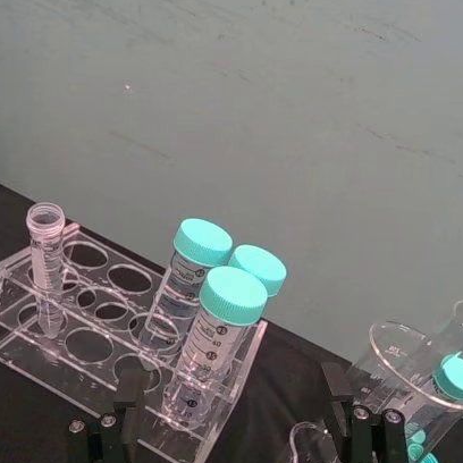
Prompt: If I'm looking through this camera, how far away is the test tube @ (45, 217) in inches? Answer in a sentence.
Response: Its depth is about 9.2 inches.

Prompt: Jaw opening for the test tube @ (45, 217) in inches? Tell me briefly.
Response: The test tube @ (45, 217): about 0.6 inches.

